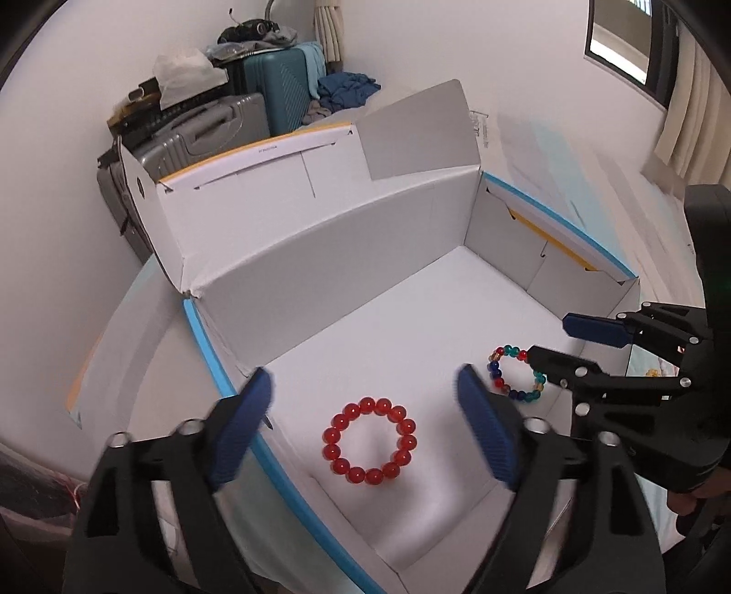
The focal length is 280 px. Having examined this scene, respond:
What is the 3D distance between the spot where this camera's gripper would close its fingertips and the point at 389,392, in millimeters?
123

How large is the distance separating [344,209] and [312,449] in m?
0.195

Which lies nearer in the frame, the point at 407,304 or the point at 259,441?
the point at 259,441

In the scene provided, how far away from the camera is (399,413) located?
0.219 metres

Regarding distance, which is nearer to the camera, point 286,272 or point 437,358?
point 286,272

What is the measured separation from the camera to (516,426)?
71 mm

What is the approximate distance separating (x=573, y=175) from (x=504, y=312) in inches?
27.48

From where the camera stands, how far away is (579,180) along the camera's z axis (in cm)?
60.5

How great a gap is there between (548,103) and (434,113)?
94.5 cm

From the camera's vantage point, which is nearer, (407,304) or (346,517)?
(346,517)

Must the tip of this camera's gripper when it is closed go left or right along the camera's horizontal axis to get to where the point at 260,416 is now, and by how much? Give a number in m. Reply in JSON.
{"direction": "left", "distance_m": 0.039}

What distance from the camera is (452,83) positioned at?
0.258 m

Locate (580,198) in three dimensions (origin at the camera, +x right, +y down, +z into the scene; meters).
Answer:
(0.569, -0.267, 0.538)

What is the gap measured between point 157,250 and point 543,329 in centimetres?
38.3

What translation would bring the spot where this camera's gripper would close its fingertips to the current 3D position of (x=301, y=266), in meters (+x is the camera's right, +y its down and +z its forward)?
(-0.047, -0.061, 0.081)

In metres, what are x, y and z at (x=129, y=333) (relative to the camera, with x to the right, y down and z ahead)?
(-0.294, 0.042, 0.260)

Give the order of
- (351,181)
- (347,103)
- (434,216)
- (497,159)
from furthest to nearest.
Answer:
(347,103), (497,159), (351,181), (434,216)

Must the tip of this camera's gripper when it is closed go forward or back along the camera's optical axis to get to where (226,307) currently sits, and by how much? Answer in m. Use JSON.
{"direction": "forward", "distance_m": 0.054}

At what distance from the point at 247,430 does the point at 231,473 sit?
0.76 inches

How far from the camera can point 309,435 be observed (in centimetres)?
21.4

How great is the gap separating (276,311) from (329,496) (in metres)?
0.158

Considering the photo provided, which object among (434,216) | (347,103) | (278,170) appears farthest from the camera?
(347,103)

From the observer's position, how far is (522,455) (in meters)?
0.061

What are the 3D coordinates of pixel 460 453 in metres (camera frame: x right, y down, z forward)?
(0.082, 0.130, 0.202)

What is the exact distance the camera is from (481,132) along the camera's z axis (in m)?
0.713

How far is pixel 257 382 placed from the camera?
10.0cm

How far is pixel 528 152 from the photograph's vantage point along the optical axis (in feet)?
2.198
